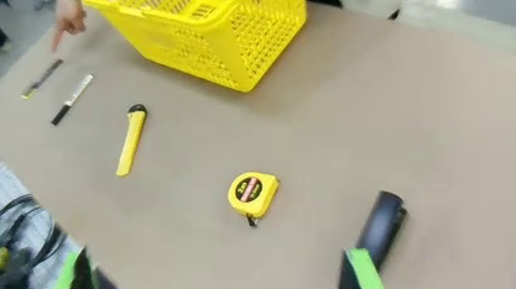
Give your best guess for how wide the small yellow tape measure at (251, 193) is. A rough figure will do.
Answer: 6 cm
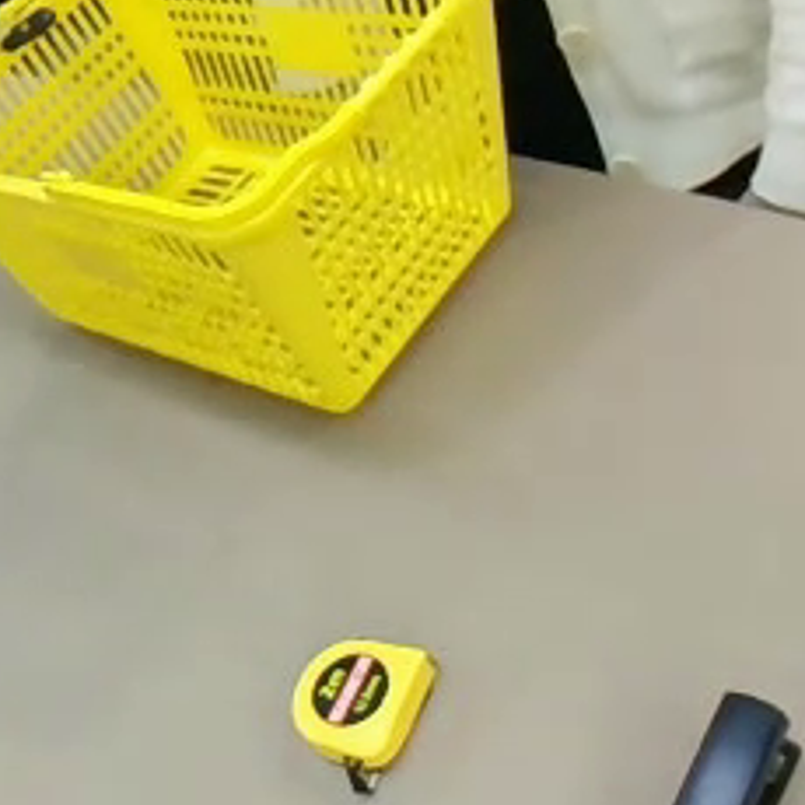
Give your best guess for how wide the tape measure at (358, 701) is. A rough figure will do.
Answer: 6 cm
